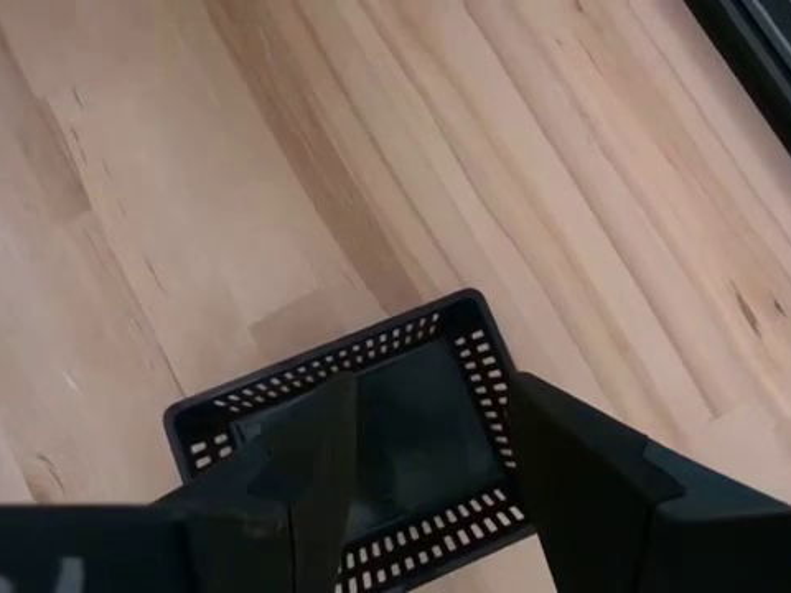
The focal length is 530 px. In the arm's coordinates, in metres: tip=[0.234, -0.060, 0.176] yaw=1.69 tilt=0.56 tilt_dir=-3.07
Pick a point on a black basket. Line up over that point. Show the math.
Black basket: at (430, 363)
Where the gripper would land: (396, 400)
Offset right in the picture ≈ 0.019 m
Offset up in the picture ≈ 0.020 m
Picture right, in the arm's axes = (cos(yaw), sin(yaw)) = (cos(1.69), sin(1.69)) = (-0.119, 0.993)
Picture up, in the arm's axes = (-sin(yaw), cos(yaw)) = (-0.993, -0.119)
Move = offset right × picture right + offset up × picture up = 0.019 × (-0.119, 0.993) + 0.020 × (-0.993, -0.119) = (-0.022, 0.016) m
Target = tip + move = (0.234, -0.060) + (-0.022, 0.016) = (0.212, -0.044) m
Length of the move = √((-0.022)² + 0.016²) = 0.027 m
Lined up already (within 0.02 m)? 0.027 ≥ 0.02, so no
